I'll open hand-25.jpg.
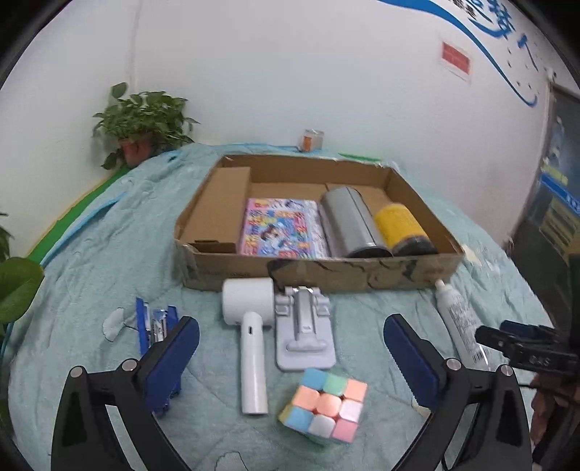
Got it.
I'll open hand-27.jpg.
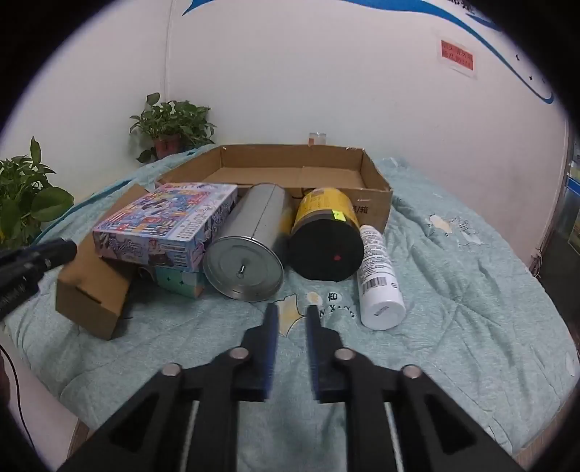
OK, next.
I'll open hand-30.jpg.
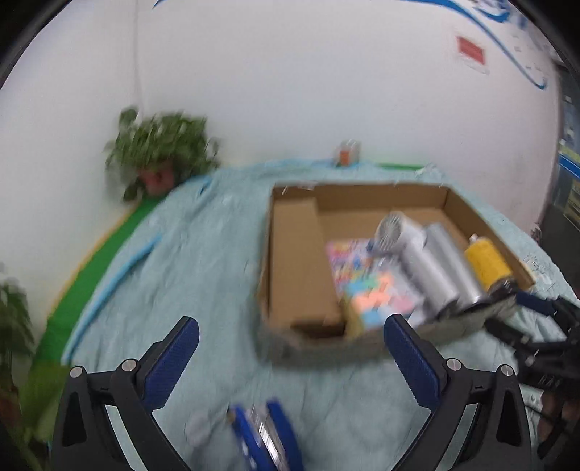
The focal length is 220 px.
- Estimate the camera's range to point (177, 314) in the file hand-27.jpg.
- 217 mm
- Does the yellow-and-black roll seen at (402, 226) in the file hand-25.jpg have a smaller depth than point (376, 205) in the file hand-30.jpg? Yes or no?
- Yes
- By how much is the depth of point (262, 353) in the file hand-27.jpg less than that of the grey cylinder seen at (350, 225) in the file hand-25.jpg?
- 223 mm
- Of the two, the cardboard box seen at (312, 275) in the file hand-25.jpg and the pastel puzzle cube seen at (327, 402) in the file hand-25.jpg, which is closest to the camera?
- The pastel puzzle cube
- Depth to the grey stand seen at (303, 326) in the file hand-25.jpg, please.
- 244 mm
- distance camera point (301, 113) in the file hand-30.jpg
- 783 mm
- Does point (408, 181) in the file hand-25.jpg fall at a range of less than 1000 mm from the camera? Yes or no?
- Yes
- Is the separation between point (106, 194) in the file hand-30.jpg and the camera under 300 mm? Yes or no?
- No
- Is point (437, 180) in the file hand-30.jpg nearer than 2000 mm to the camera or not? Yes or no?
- Yes
